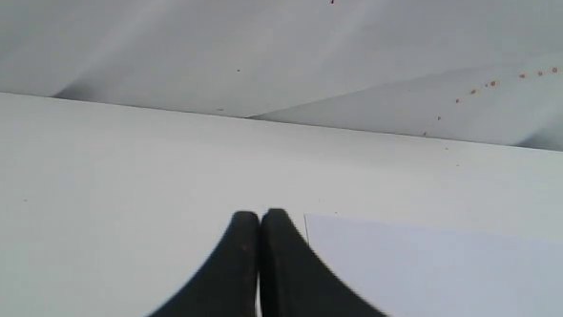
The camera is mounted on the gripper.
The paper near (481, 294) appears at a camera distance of 16.9 in.
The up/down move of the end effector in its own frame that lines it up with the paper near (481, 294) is 8.3 in down.
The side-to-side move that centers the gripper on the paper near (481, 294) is 7.9 in to the right.
